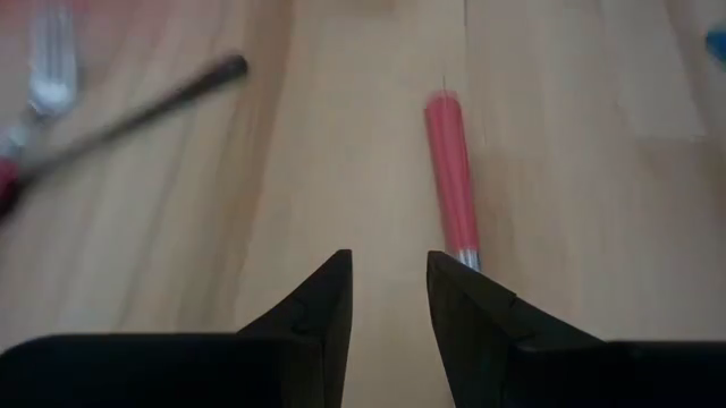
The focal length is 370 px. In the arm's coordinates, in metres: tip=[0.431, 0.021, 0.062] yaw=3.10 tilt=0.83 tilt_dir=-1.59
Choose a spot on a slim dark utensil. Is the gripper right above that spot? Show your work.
Slim dark utensil: pixel (230, 69)
Going straight down, the gripper lands at: (391, 315)
Error right in the image ≈ -0.095 m
Error up in the image ≈ 0.146 m
Image right, in the arm's axes = (cos(yaw), sin(yaw)) = (cos(3.10), sin(3.10)) = (-0.999, 0.042)
Image up, in the arm's axes = (-sin(yaw), cos(yaw)) = (-0.042, -0.999)
Move = error right · image right + error up · image up = -0.095 · (-0.999, 0.042) + 0.146 · (-0.042, -0.999) = (0.089, -0.150) m
Target = tip + move = (0.431, 0.021) + (0.089, -0.150) = (0.520, -0.129) m
Length of the move = √(0.089² + (-0.150)²) = 0.174 m
Lined up (within 0.02 m)? 0.174 ≥ 0.02, so no
